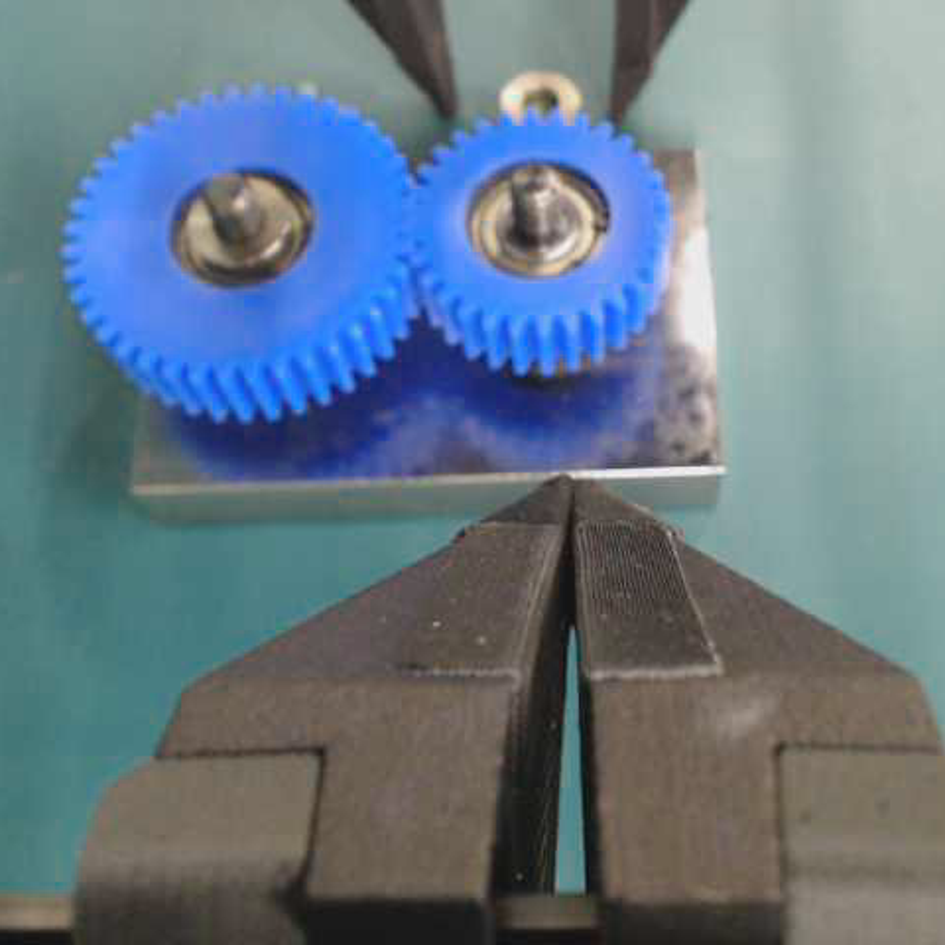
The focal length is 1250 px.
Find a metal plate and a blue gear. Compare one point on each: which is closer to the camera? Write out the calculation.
Metal plate: pixel (445, 434), depth ~ 32.3 cm
Blue gear: pixel (243, 353), depth ~ 28.2 cm
Depths: 28.2 < 32.3
Answer: blue gear
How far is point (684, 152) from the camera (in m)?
0.356
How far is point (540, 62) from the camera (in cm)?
39.6
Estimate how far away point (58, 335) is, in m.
0.359
